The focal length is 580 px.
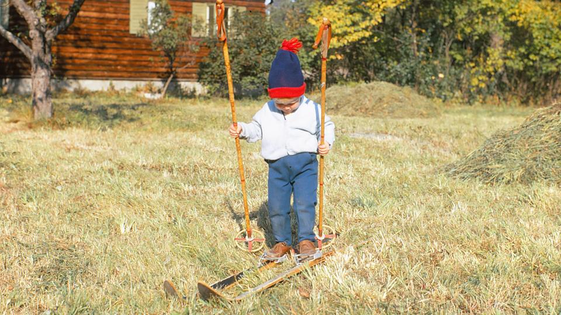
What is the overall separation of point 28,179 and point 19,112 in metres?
6.01

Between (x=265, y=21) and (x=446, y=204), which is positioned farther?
(x=265, y=21)

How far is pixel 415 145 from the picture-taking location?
386 inches

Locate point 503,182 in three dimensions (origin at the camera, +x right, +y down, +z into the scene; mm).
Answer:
(2522, 288, 6508)

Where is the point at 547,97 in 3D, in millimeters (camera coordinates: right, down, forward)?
(8867, -2006, 19078)

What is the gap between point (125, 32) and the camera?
779 inches

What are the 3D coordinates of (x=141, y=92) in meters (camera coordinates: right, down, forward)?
(-4.79, -2.25, 19.86)

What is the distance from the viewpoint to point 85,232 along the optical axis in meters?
4.85

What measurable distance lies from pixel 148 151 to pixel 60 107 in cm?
672

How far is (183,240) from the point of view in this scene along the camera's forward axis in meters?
4.64

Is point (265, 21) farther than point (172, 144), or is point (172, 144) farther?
point (265, 21)

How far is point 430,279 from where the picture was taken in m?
3.81

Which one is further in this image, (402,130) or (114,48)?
(114,48)

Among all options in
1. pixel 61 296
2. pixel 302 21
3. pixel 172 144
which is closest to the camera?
pixel 61 296

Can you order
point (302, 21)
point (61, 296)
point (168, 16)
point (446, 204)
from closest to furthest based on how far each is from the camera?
point (61, 296) < point (446, 204) < point (168, 16) < point (302, 21)

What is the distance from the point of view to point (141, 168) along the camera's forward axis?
741 cm

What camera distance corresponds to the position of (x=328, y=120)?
432 cm

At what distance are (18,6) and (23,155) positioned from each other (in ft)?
13.0

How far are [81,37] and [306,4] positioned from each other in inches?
340

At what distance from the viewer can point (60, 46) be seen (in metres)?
19.3

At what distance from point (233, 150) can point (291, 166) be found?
4.84 metres

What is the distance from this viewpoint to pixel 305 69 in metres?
20.1

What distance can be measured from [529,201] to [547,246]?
1.56 m
